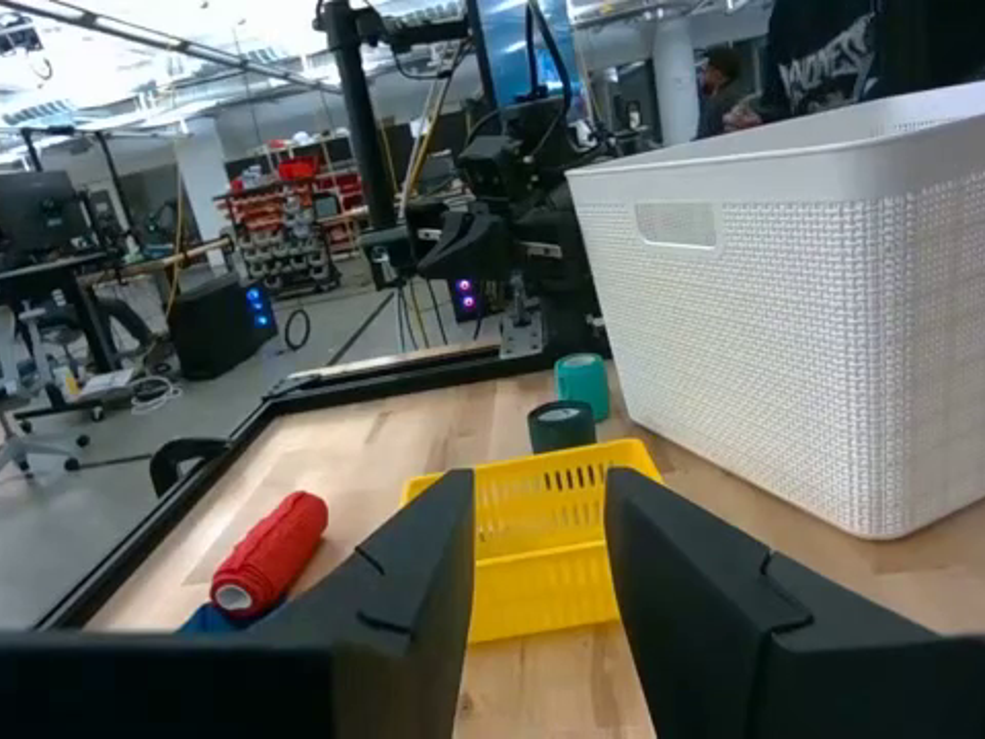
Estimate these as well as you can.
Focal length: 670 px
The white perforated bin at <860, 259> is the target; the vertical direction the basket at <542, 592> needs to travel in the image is up.
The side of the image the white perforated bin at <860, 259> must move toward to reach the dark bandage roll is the left.
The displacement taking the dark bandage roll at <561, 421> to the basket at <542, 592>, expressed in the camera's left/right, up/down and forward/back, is 2.7 centimeters left, 7.6 centimeters down and 14.6 centimeters back.
